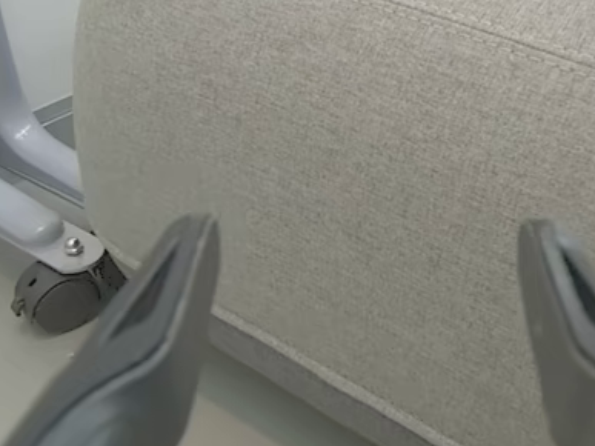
Depth of the caster near (59, 288) from the viewer? Use centimetres.
63.4 centimetres
what depth is the spot at pixel (475, 91) at
Use centimetres.
33.4 centimetres
the spot at pixel (448, 266) vs the spot at pixel (71, 311), which is further away
the spot at pixel (71, 311)
Which is closest to the camera between the spot at pixel (154, 306) and the spot at pixel (497, 105)?
the spot at pixel (154, 306)
Estimate the distance between the camera and the spot at pixel (398, 73). Use centimetres.
35.3 centimetres
How far is the spot at pixel (514, 183) from where the picture was taken? Use centimetres.
32.6 centimetres
How far is the spot at pixel (398, 73) located from the caster near (59, 288)? Use centimetres.
39.2 centimetres
